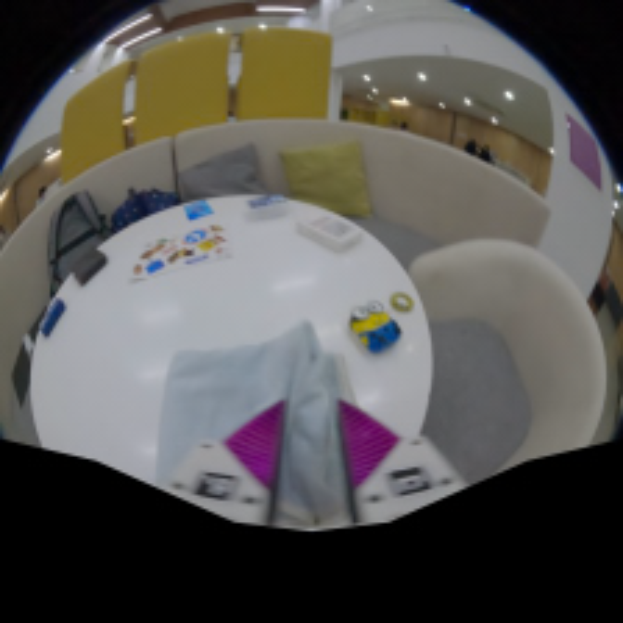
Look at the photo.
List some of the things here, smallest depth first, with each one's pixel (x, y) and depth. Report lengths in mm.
yellow blue minion toy: [371, 324]; 296 mm
green tape roll: [401, 301]; 362 mm
gray cushion: [479, 413]; 425 mm
sticker sheet: [209, 243]; 454 mm
white plastic box: [332, 232]; 454 mm
white plastic box: [265, 207]; 509 mm
blue packet: [196, 209]; 573 mm
dark blue patterned bag: [137, 207]; 847 mm
gray cushion: [404, 243]; 988 mm
gray cushion: [237, 171]; 994 mm
yellow cushion: [332, 176]; 1027 mm

